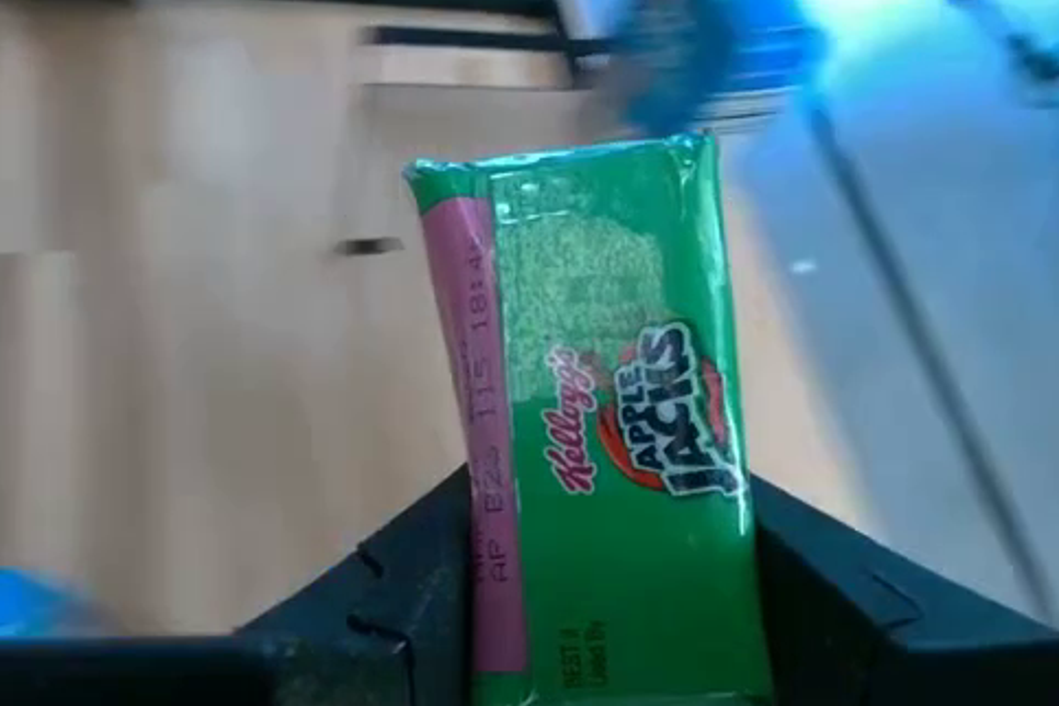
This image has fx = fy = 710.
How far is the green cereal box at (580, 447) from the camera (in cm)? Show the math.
Physical span ≈ 3.2 cm
Endpoints: (468, 459), (741, 431)
Span in the image = √((741 - 468)² + (459 - 431)²) = 274 px
Distance from the camera = focal length · physical span / span in the image = 710 · 3.2 / 274 = 8.3 cm
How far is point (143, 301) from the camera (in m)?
0.42
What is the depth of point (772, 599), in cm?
7.7
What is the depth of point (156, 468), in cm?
38.9
